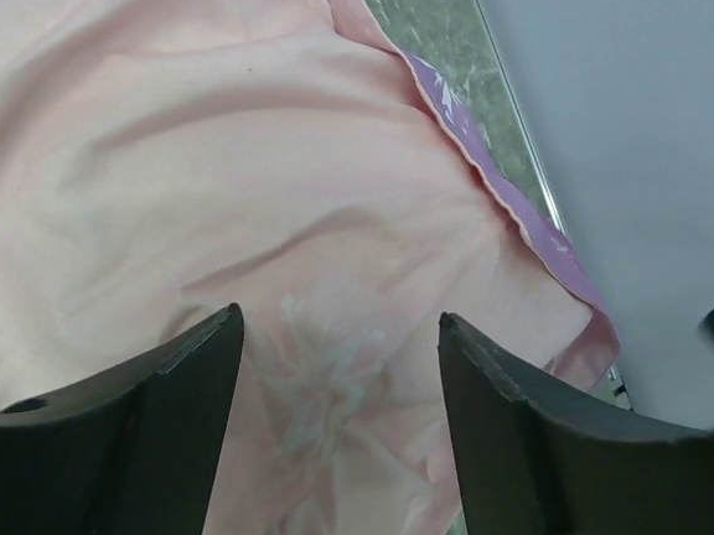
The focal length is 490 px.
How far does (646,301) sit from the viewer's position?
1.839ft

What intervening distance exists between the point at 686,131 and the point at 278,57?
1.543 feet

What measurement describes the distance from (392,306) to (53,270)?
12.4cm

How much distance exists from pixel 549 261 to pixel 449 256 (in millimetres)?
73

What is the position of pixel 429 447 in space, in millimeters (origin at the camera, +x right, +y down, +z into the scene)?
(30, 75, 203)

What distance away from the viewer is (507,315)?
0.799 ft

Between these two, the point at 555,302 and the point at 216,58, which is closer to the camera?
the point at 216,58

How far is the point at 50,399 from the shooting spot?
80 mm

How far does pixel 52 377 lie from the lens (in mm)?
138

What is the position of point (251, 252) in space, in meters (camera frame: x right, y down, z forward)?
(-0.038, -0.006, 0.177)

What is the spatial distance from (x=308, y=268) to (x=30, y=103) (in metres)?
0.105

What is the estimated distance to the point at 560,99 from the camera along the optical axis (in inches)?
23.20

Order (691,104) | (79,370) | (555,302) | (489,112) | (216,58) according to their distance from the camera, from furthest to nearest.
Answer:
(489,112) > (691,104) > (555,302) > (216,58) > (79,370)

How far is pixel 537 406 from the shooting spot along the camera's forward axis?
0.077 m

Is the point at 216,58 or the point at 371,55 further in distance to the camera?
the point at 371,55

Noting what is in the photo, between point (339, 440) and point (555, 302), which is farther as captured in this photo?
point (555, 302)

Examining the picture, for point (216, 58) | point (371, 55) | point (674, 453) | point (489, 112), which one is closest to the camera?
point (674, 453)

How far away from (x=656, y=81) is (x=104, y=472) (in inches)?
23.28

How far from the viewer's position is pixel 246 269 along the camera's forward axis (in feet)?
0.570

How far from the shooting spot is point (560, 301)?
264 millimetres

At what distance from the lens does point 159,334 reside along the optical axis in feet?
0.500

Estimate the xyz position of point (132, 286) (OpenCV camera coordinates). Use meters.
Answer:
(-0.071, 0.006, 0.152)

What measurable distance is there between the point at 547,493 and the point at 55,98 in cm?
17.1
